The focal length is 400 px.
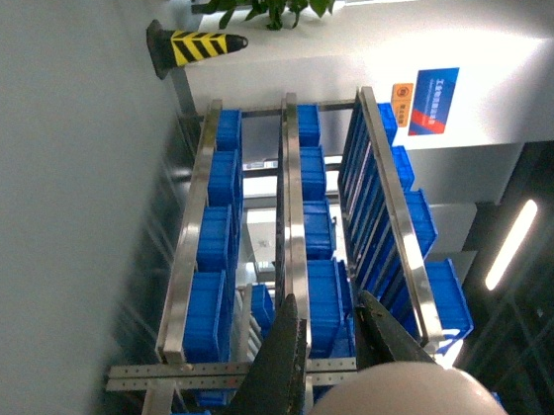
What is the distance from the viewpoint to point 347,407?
7.0 centimetres

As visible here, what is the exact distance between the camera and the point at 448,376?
0.233 feet

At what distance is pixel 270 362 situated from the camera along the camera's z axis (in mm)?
79

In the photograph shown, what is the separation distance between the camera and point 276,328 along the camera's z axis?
0.09 metres

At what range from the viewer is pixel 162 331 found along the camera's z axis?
65.31 inches

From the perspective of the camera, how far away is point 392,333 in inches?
3.38

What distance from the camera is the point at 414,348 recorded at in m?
0.08

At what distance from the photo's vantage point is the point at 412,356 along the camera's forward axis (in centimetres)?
8.0

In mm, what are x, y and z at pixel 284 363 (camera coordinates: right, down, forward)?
(2, 31, 79)

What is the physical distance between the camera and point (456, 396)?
66 mm
